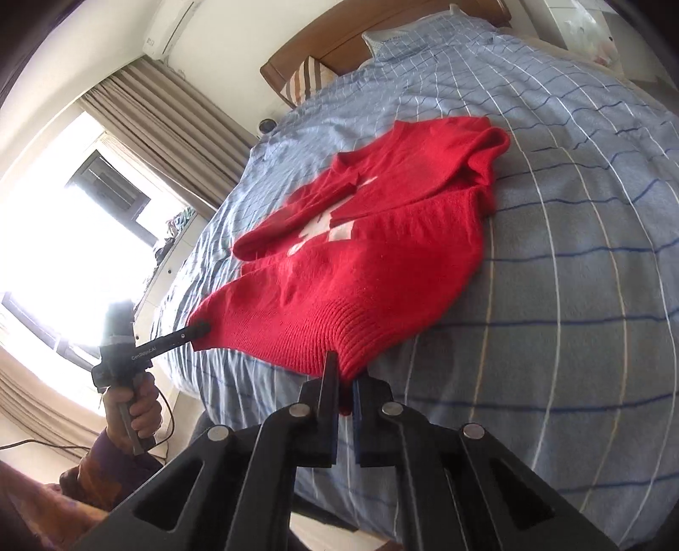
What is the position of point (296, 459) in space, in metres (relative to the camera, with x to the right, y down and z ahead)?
(-0.014, 0.050, 0.065)

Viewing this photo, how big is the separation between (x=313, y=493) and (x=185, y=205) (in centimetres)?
244.4

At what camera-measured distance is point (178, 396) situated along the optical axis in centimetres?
173.6

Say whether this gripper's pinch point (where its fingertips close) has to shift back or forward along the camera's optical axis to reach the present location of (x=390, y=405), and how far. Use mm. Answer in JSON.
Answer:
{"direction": "back", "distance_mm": 48}

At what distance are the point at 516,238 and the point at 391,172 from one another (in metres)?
0.20

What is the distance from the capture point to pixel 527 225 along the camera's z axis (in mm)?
159

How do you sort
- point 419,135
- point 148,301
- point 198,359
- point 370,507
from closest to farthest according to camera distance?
1. point 370,507
2. point 419,135
3. point 198,359
4. point 148,301

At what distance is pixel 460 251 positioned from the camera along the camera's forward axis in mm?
174

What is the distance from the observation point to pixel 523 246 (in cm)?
15.5

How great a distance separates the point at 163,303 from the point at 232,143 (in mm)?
1972

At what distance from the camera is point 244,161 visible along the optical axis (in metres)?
2.23

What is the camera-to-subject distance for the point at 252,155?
126.4cm

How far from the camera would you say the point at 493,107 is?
0.839 feet

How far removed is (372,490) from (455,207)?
0.24 meters

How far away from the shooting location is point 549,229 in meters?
0.14

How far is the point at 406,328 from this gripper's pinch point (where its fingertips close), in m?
0.04

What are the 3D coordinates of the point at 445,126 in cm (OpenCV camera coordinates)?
(13.9, -22.3, 28.4)

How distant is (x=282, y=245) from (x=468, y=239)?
28.8 cm

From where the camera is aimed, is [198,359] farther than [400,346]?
Yes

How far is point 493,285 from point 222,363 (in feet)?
1.20

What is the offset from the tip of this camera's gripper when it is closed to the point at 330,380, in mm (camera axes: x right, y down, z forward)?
(-6, -2, -32)

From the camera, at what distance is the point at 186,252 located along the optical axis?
1890 mm

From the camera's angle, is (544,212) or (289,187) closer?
(544,212)

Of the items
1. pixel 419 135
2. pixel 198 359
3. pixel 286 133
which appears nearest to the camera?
pixel 419 135

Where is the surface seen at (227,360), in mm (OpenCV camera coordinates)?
(-169, 101, 348)

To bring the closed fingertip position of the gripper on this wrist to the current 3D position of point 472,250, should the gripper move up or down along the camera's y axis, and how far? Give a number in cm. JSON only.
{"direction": "up", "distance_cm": 6.6}

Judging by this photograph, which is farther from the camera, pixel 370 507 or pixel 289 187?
pixel 289 187
